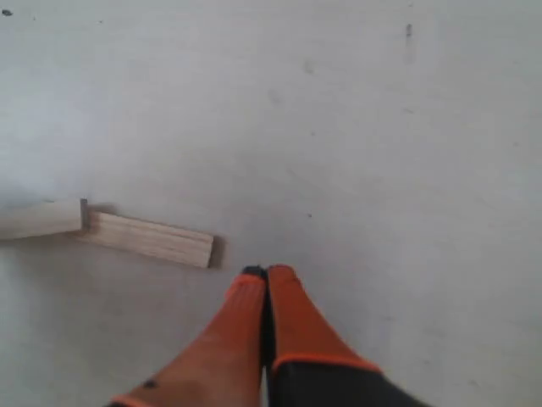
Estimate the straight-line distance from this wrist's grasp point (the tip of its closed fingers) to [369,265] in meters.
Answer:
0.11

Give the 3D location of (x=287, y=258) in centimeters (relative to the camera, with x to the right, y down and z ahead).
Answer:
(1.0, 3.9, 22.7)

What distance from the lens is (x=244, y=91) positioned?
0.25 m

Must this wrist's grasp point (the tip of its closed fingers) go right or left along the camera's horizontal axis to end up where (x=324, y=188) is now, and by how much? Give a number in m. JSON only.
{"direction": "right", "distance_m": 0.031}

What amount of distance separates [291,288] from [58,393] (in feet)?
0.68

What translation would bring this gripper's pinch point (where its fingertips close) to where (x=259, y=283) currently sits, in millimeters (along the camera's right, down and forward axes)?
(-2, -8, -18)

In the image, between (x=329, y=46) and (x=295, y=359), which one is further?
(x=329, y=46)

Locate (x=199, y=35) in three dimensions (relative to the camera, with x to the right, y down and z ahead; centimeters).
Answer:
(-4.4, -9.5, 26.3)

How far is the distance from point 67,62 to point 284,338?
264mm

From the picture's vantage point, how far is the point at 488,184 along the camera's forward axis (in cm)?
21.5

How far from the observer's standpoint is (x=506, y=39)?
0.748 ft

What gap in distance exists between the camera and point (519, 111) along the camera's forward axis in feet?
0.72

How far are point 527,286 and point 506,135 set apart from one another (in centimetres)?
7.6

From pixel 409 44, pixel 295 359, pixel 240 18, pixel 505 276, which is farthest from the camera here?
pixel 240 18

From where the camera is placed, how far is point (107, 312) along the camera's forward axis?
0.24 m

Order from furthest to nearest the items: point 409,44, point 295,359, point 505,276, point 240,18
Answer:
point 240,18
point 409,44
point 505,276
point 295,359

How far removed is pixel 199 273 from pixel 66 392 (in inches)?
3.96

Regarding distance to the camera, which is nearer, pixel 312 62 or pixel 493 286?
pixel 493 286

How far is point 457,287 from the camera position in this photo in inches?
8.21

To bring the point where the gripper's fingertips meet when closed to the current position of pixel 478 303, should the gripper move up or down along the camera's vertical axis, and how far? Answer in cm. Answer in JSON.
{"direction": "down", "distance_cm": 2.5}

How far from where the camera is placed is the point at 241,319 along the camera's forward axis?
8.6cm

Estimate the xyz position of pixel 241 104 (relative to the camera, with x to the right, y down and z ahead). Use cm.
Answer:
(-1.7, -4.9, 24.9)

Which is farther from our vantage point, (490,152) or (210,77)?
(210,77)

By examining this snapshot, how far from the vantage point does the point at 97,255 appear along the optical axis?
0.25 metres

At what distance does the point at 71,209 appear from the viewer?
255mm

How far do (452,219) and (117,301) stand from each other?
189 millimetres

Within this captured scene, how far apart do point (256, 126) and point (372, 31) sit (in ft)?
0.28
